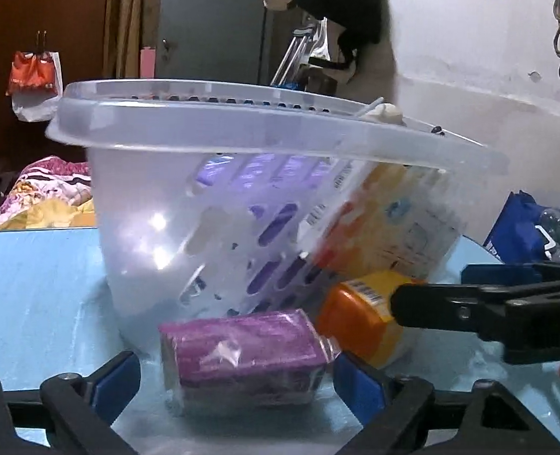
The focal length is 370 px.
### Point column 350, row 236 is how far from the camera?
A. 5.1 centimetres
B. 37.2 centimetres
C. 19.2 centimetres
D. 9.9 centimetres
C

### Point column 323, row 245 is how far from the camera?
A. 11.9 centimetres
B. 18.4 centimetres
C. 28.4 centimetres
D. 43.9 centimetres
B

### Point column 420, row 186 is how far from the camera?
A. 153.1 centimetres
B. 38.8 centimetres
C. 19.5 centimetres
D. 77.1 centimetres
C

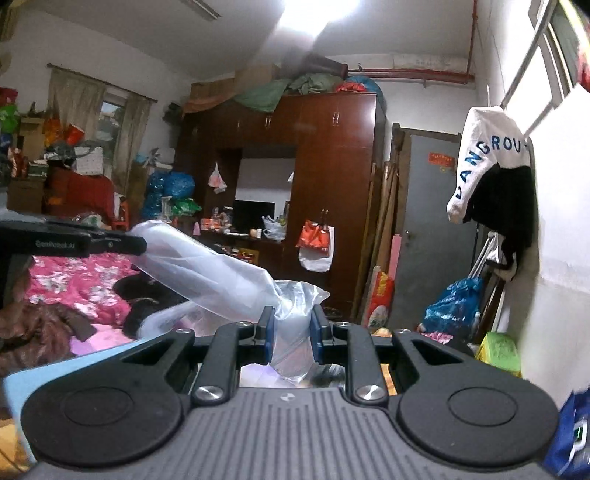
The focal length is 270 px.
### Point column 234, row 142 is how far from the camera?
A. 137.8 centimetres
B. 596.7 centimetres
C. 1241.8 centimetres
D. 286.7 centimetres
D

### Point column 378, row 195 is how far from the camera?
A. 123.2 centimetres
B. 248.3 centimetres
B

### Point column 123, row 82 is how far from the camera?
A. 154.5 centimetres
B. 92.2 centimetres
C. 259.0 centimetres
C

